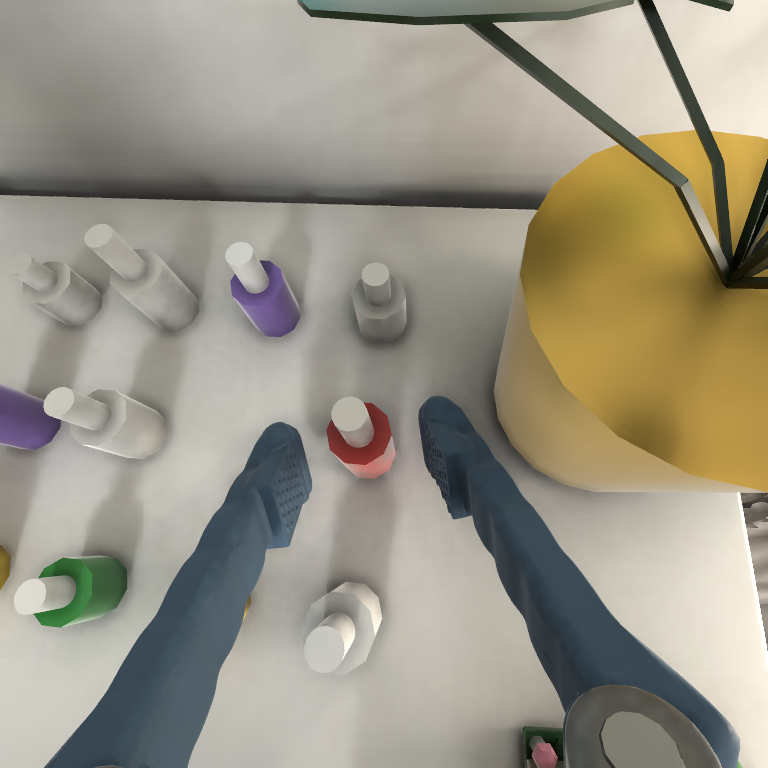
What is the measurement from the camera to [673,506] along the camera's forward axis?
0.192 meters

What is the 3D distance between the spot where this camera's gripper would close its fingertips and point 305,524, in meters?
0.054

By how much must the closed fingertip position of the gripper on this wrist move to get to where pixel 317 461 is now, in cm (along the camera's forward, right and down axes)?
(3.3, -2.4, 1.2)

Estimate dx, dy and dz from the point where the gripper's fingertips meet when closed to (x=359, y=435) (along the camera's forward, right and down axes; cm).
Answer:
(-2.4, 0.0, -0.8)

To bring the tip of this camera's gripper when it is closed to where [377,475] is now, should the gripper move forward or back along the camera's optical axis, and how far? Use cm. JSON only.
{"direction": "forward", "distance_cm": 2.6}

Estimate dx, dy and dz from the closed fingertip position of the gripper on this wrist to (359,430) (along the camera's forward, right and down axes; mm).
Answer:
(-29, 0, -10)

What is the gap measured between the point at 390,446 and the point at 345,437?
29 millimetres

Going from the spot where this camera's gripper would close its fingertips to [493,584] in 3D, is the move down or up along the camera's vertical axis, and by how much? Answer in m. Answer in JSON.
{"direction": "down", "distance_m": 0.060}

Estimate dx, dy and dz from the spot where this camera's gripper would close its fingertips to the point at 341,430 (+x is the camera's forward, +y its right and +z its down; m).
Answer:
(-0.031, -0.006, -0.010)

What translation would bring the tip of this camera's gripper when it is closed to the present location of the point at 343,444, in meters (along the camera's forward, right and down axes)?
(-0.006, -0.008, -0.002)

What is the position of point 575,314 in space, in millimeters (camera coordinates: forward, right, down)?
(116, 51, -19)

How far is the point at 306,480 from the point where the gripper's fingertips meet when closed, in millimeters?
26

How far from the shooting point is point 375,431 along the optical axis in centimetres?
17.0

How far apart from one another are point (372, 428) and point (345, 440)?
1.2 centimetres

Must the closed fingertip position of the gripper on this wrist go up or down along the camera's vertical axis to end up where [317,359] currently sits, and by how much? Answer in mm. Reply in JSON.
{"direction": "up", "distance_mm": 38}

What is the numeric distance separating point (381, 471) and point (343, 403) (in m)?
0.063

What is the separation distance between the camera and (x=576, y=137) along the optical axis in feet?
0.735

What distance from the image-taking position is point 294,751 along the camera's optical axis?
170 millimetres

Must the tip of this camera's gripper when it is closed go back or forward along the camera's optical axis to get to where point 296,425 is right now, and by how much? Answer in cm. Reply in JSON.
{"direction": "forward", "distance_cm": 4.0}

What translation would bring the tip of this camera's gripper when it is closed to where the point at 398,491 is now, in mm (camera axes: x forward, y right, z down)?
(26, 15, 24)
